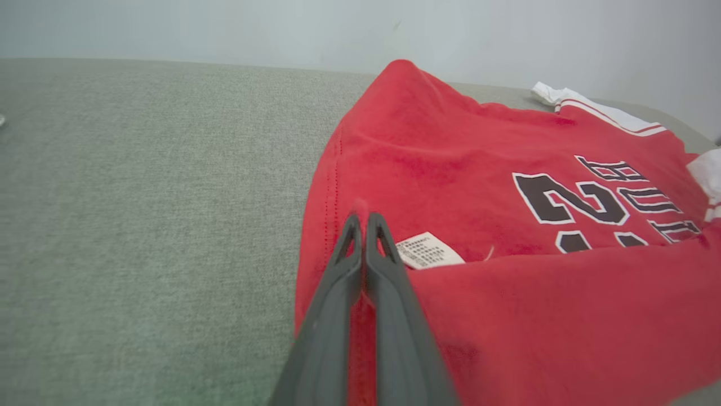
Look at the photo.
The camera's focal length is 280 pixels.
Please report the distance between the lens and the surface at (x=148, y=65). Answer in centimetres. Maybe 23.0 cm.
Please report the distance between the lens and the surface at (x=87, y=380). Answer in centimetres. Maybe 8.6 cm.
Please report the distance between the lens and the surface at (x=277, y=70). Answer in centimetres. Maybe 26.0 cm.
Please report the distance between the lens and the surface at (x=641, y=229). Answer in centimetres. Maybe 18.3 cm.
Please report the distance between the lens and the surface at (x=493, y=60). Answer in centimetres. Maybe 52.5 cm.
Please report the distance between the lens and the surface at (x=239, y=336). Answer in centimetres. Maybe 10.3 cm.
